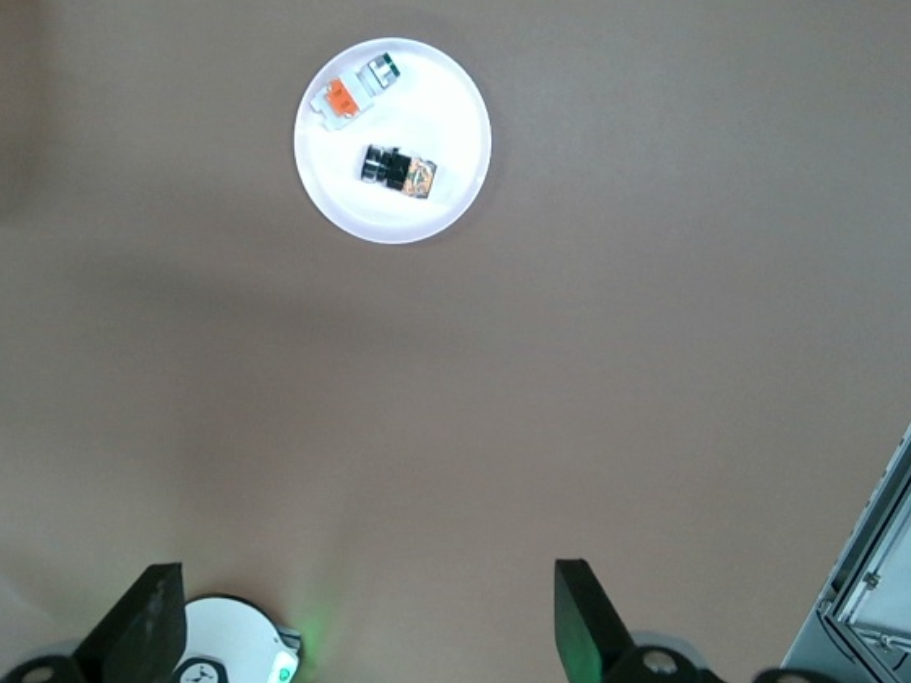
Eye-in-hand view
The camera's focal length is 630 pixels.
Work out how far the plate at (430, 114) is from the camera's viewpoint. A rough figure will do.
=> 23 in
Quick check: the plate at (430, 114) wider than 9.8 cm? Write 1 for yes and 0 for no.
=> 1
